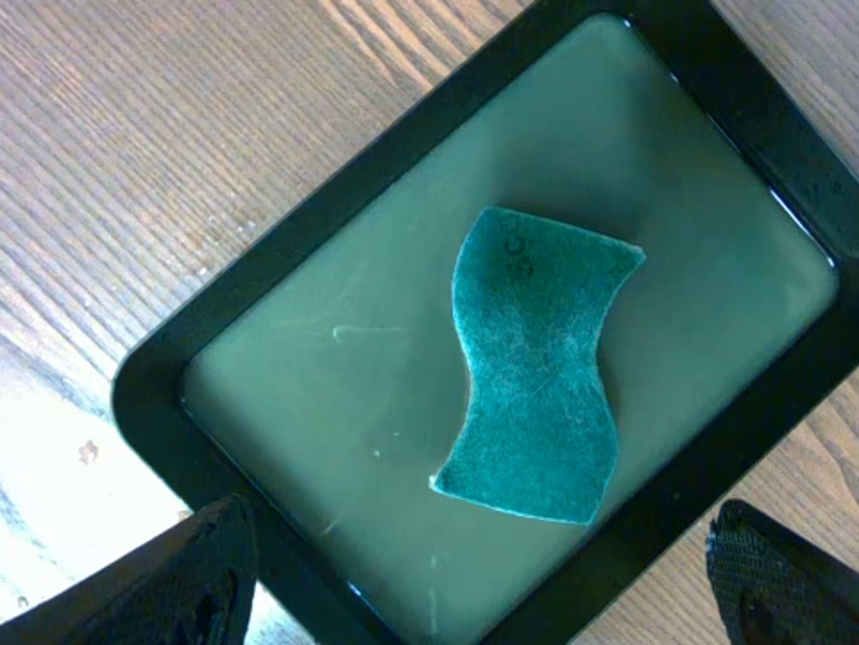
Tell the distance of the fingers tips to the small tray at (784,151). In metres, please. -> 0.223
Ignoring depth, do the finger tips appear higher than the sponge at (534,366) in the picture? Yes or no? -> No
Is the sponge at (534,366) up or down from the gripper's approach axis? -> down
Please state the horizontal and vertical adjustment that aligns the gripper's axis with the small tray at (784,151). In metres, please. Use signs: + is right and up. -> +0.127, +0.030
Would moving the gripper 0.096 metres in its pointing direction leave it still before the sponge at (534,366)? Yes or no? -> Yes
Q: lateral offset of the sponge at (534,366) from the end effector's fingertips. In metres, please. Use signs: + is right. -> +0.020
